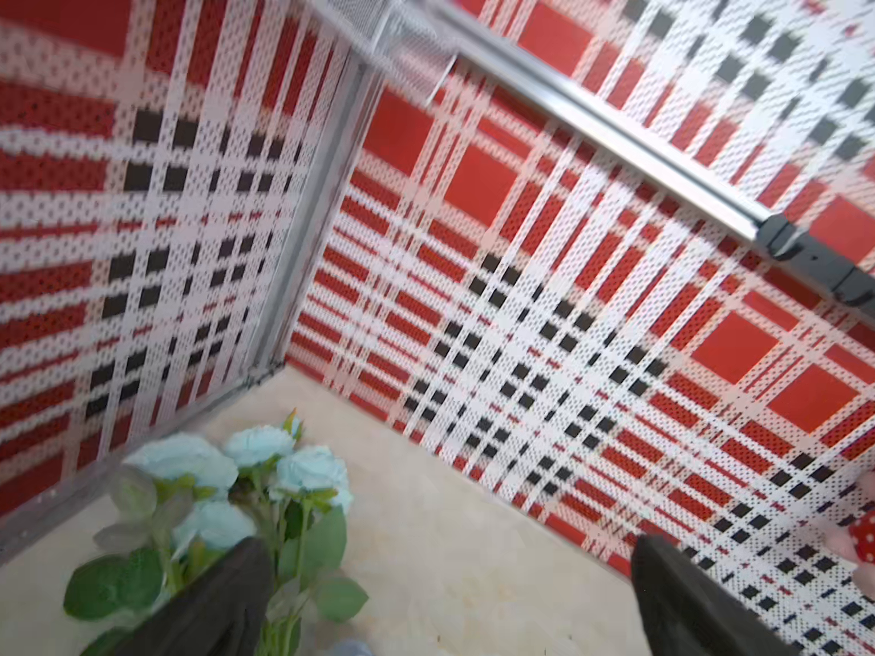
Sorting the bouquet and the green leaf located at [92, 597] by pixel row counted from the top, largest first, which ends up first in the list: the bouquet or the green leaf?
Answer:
the green leaf
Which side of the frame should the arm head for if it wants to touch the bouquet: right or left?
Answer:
left
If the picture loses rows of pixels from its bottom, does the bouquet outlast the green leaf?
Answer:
yes
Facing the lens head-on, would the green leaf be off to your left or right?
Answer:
right
